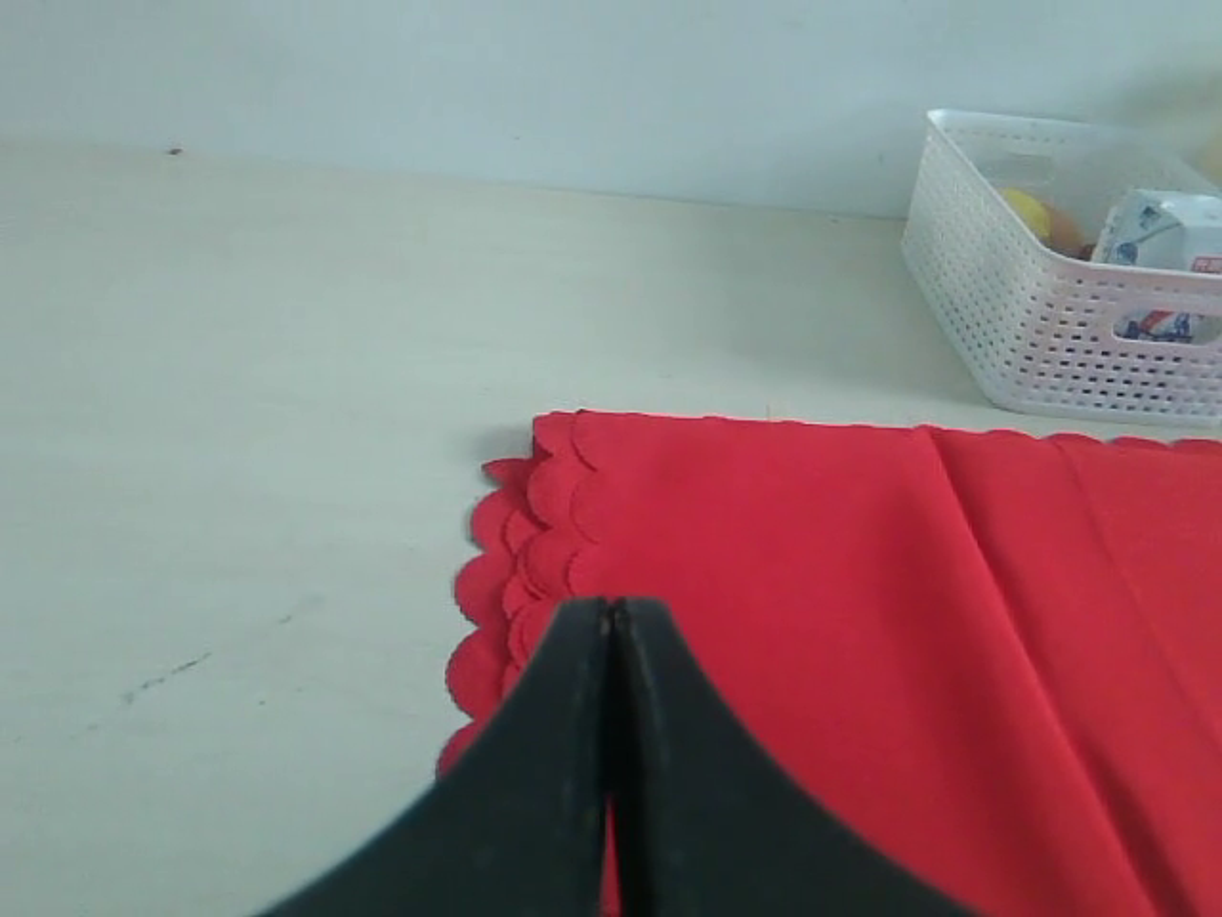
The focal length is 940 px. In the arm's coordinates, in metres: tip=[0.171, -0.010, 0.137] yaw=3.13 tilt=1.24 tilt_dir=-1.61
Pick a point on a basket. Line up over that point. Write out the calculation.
Basket: pixel (1070, 325)
Spot straight below the gripper: below the picture
Offset right in the picture ≈ 0.236 m
Offset up in the picture ≈ 0.311 m
Picture right, in the arm's axes = (cos(yaw), sin(yaw)) = (cos(3.13), sin(3.13)) = (-1.000, 0.012)
Picture up, in the arm's axes = (-sin(yaw), cos(yaw)) = (-0.012, -1.000)
Move = offset right · picture right + offset up · picture up = 0.236 · (-1.000, 0.012) + 0.311 · (-0.012, -1.000) = (-0.240, -0.308) m
Target = tip + move = (0.171, -0.010) + (-0.240, -0.308) = (-0.069, -0.318) m
Distance to move = √((-0.240)² + (-0.308)²) = 0.390 m
Lined up already (within 0.02 m)? 0.390 ≥ 0.02, so no
